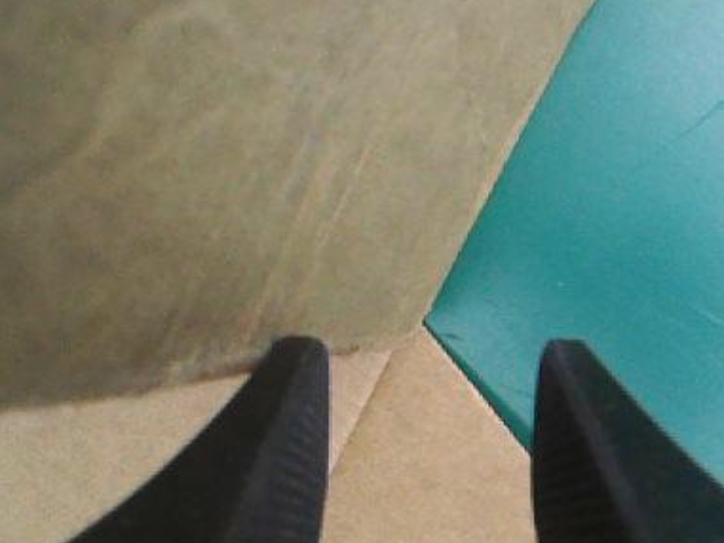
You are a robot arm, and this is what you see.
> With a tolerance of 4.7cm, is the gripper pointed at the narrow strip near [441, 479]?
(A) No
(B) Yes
(A) No
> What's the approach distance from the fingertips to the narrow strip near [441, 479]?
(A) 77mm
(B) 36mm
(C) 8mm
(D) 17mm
(A) 77mm
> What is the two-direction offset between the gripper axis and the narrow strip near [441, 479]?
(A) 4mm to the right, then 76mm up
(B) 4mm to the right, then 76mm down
(B) 4mm to the right, then 76mm down
